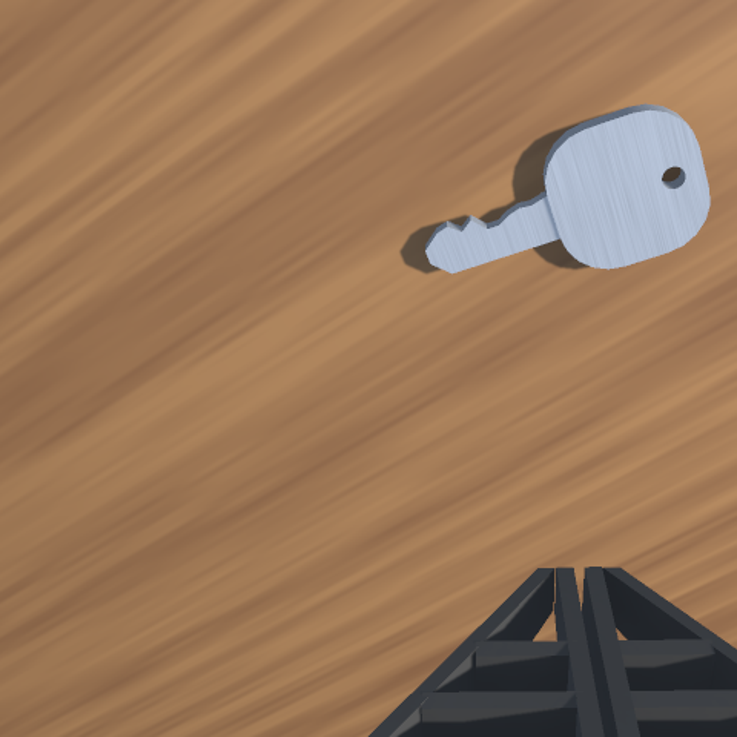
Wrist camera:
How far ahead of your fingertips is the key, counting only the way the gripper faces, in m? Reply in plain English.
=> Around 0.095 m to go.
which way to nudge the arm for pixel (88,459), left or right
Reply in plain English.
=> That's left.
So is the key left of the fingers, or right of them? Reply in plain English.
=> Right, as far as I can tell.
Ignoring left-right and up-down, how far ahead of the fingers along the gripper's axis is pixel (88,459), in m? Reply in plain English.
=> Still 0.095 m.
